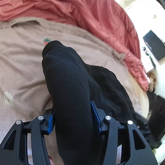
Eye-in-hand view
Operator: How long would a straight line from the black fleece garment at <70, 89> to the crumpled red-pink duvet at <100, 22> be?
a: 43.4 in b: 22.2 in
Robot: b
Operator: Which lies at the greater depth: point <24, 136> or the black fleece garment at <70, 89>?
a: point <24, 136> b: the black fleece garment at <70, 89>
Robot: b
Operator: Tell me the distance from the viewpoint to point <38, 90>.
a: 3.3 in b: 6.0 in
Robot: b
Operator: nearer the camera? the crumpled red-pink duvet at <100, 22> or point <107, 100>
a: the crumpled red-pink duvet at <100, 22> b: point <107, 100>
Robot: b
